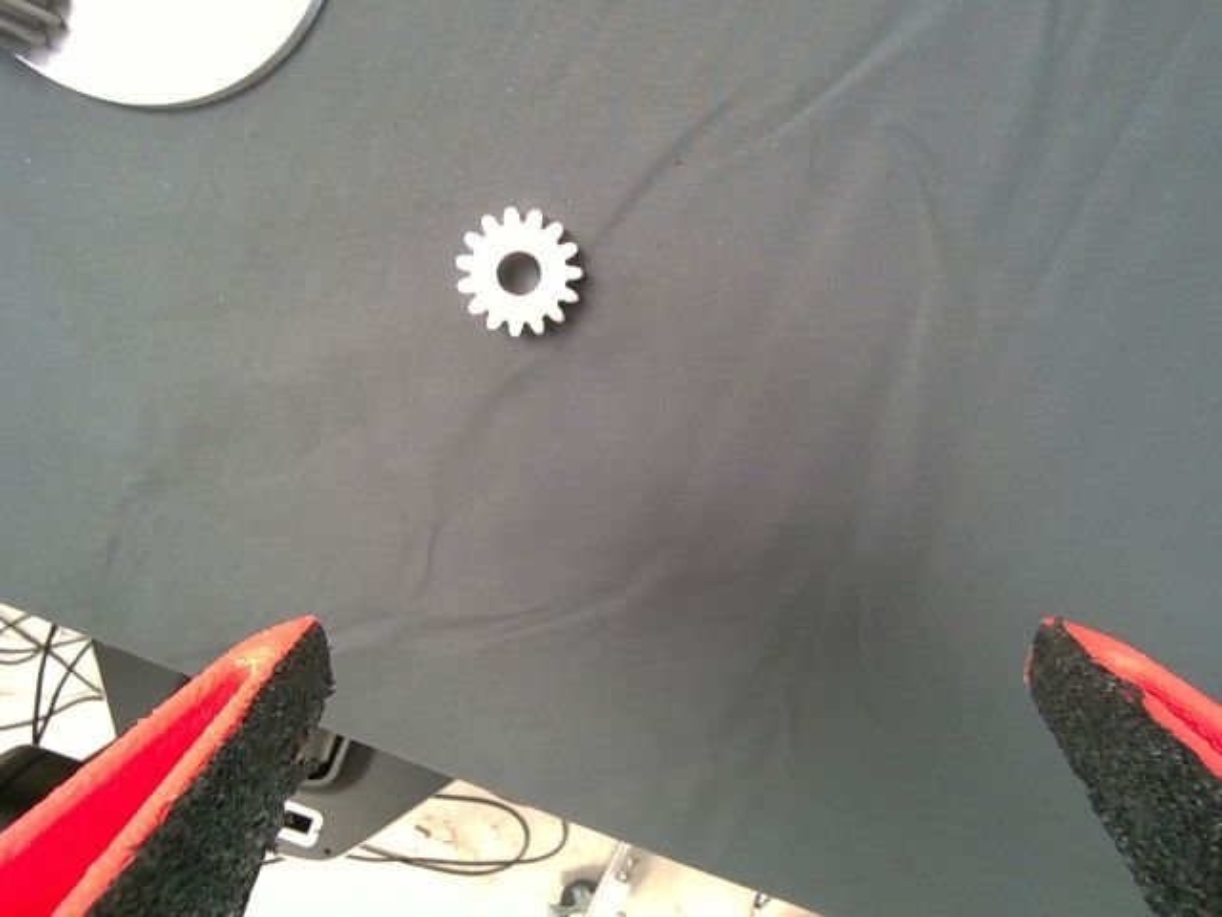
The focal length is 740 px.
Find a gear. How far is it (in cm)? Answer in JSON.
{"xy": [506, 239], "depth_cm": 24.1}
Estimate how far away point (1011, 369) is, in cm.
27.7
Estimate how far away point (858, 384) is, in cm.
27.8
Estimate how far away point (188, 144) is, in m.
0.25
